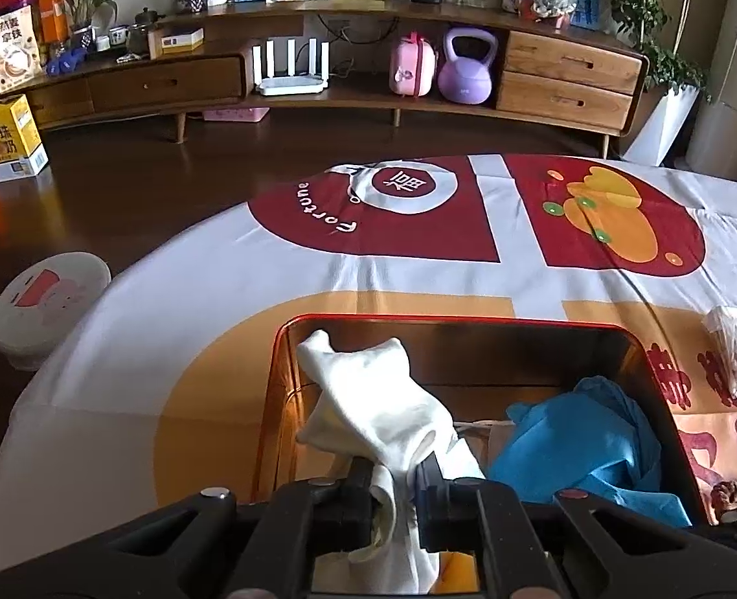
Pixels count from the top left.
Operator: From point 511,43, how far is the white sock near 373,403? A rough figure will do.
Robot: Roughly 1.6 m in a straight line.
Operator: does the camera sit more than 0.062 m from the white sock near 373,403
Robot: Yes
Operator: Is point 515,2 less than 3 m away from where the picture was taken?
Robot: Yes
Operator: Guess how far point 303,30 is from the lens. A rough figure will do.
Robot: It's roughly 1.5 m from the lens.
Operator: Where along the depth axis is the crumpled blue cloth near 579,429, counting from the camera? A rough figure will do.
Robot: Estimated at 0.2 m.
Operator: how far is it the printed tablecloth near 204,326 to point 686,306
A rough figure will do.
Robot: Straight line: 0.4 m.
